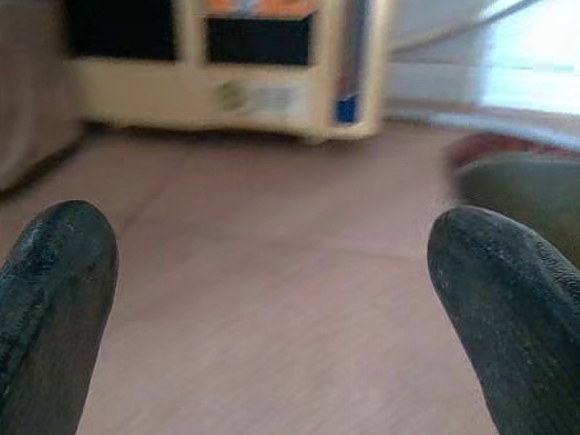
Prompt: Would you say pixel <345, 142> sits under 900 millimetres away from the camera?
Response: Yes.

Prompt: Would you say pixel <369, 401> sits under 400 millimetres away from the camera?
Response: Yes.

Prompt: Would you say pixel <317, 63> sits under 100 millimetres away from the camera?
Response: No.

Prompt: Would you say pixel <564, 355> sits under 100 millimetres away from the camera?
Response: Yes.

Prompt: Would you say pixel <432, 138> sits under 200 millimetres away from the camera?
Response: No.

